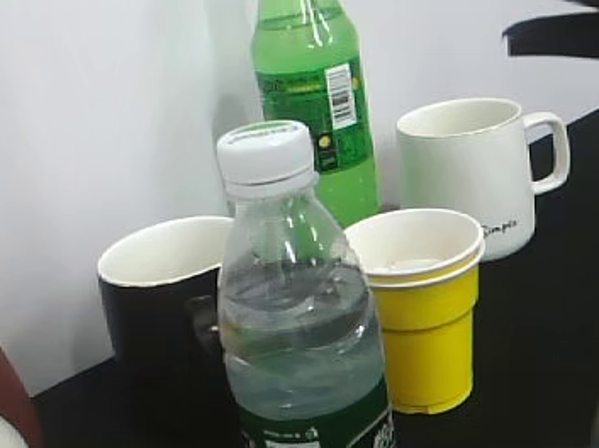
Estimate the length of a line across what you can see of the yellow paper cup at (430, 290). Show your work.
True span ≈ 10.4 cm
Edges: (409, 209), (460, 404)
Span in the image = √((460 − 409)² + (404 − 209)²) = 202 px
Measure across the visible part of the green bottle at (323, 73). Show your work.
True span ≈ 5.8 cm
Edges: (259, 83), (361, 68)
Span in the image = √((361 − 259)² + (83 − 68)²) = 103 px
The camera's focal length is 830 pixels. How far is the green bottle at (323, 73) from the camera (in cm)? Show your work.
Depth = focal length × true span ÷ span in the image = 830 × 5.8 ÷ 103 = 46.7 cm
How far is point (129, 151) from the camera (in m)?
0.496
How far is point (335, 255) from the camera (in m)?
0.288
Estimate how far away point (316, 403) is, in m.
0.289
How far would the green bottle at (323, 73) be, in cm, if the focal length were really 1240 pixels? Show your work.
Depth = focal length × true span ÷ span in the image = 1240 × 5.8 ÷ 103 = 69.8 cm
